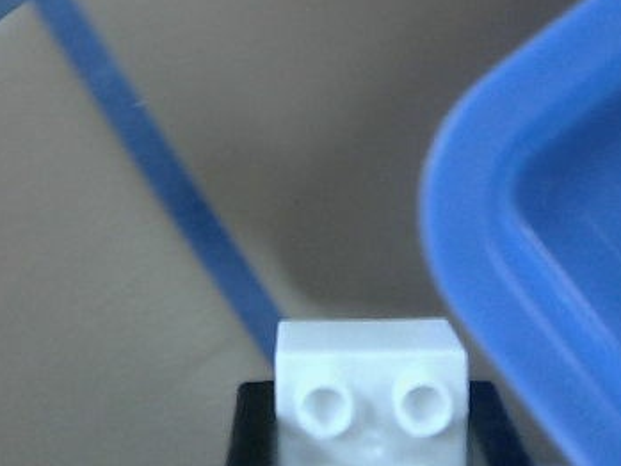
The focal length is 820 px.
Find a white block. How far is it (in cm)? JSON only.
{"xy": [370, 392], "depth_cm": 13.9}
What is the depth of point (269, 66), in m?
0.218
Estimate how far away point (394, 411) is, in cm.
13.8
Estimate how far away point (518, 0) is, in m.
0.211
